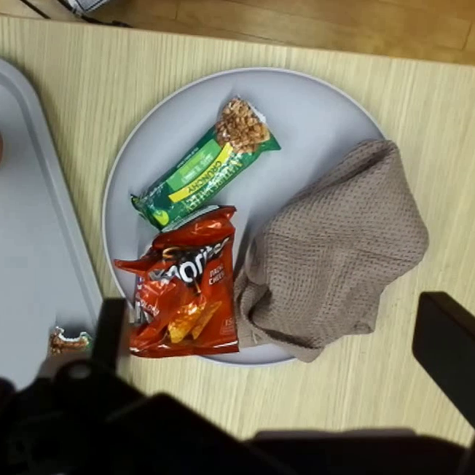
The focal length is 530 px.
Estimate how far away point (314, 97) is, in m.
0.445
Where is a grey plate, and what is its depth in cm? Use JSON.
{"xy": [307, 139], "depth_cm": 45.8}
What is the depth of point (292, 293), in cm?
41.8
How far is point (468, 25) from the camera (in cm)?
110.7
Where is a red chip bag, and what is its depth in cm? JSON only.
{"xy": [204, 292], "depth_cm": 43.5}
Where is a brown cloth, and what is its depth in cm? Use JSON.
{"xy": [335, 240], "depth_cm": 42.6}
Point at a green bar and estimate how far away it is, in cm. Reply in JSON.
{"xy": [200, 166], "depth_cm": 43.9}
